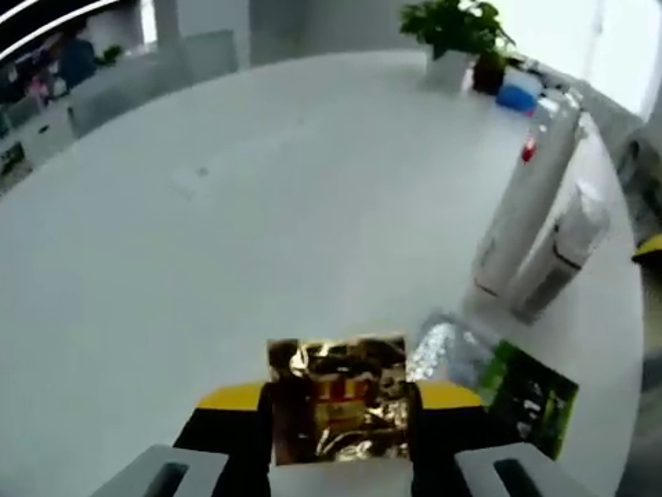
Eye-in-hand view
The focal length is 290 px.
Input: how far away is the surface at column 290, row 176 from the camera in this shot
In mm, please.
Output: about 358 millimetres
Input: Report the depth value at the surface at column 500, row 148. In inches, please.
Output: about 18.3 inches
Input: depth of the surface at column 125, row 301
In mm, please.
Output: about 223 millimetres
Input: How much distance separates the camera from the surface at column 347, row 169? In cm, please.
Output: about 37.1 centimetres
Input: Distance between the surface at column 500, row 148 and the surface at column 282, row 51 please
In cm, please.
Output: about 275.4 centimetres
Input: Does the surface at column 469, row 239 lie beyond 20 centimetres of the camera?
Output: yes
